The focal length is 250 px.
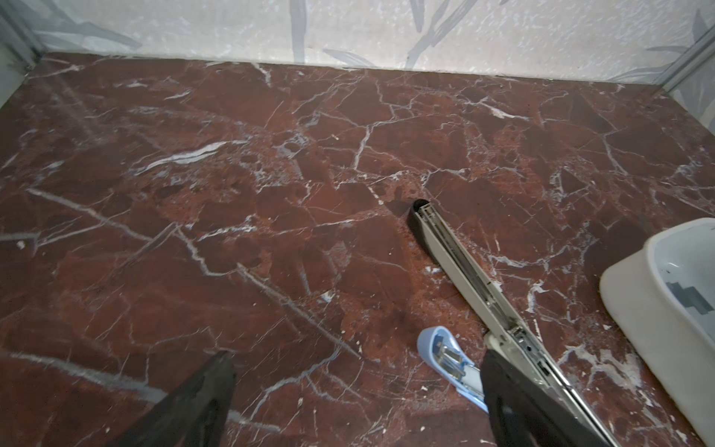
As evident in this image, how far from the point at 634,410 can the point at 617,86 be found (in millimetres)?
585

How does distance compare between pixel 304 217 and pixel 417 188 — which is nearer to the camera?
pixel 304 217

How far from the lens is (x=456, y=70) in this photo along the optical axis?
19.24 inches

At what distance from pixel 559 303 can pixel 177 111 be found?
0.504m

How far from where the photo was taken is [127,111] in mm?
319

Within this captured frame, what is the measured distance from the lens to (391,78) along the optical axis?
0.427m

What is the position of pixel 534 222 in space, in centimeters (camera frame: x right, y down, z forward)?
(22.2, 0.0, 31.2)

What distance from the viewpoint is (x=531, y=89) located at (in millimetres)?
466

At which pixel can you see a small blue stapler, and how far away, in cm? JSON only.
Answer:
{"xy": [440, 352], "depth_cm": 18.9}

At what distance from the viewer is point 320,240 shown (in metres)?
0.265

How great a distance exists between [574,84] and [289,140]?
0.563m

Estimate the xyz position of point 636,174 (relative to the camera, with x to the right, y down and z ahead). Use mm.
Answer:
(431, -69, 384)

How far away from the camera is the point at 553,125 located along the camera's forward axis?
16.44 inches

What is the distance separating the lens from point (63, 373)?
0.613 ft

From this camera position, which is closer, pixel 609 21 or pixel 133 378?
pixel 133 378

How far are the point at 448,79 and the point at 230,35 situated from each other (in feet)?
1.211

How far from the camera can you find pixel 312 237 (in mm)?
266

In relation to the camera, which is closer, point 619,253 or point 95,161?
point 95,161
